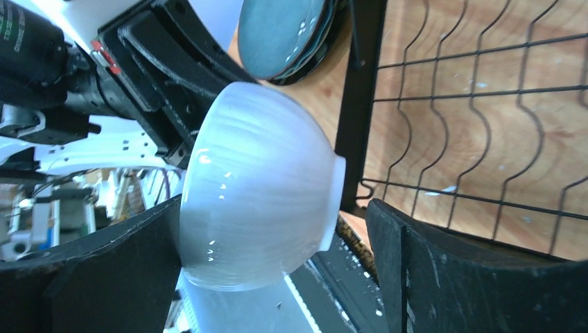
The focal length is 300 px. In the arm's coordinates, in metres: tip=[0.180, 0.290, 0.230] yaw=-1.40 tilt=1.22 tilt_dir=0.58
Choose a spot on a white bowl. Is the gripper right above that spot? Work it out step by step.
White bowl: pixel (266, 173)
Spot straight below the gripper: (450, 205)
Error right in the picture ≈ 0.020 m (measured in the arm's xy plane; from this camera angle, the point appears left of the landing spot)
Error up in the picture ≈ 0.010 m
Picture right, in the arm's axes = (cos(yaw), sin(yaw)) = (cos(-1.40), sin(-1.40)) = (0.170, -0.985)
Picture up, in the arm's axes = (-sin(yaw), cos(yaw)) = (0.985, 0.170)
Move = error right * picture right + error up * picture up = 0.020 * (0.170, -0.985) + 0.010 * (0.985, 0.170) = (0.013, -0.018) m
New position = tip + move = (0.180, 0.290) + (0.013, -0.018) = (0.193, 0.272) m
Length of the move = sqrt(0.013^2 + (-0.018)^2) = 0.022 m
Lined up (within 0.02 m)? 0.022 >= 0.02, so no
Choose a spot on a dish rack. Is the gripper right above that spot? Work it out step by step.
Dish rack: pixel (462, 133)
Spot straight below the gripper: (450, 205)
Error right in the picture ≈ 0.018 m
Error up in the picture ≈ 0.068 m
Picture right, in the arm's axes = (cos(yaw), sin(yaw)) = (cos(-1.40), sin(-1.40)) = (0.170, -0.985)
Picture up, in the arm's axes = (-sin(yaw), cos(yaw)) = (0.985, 0.170)
Move = error right * picture right + error up * picture up = 0.018 * (0.170, -0.985) + 0.068 * (0.985, 0.170) = (0.070, -0.006) m
New position = tip + move = (0.180, 0.290) + (0.070, -0.006) = (0.250, 0.284) m
Length of the move = sqrt(0.070^2 + (-0.006)^2) = 0.070 m
Lined up (within 0.02 m)? 0.070 >= 0.02, so no
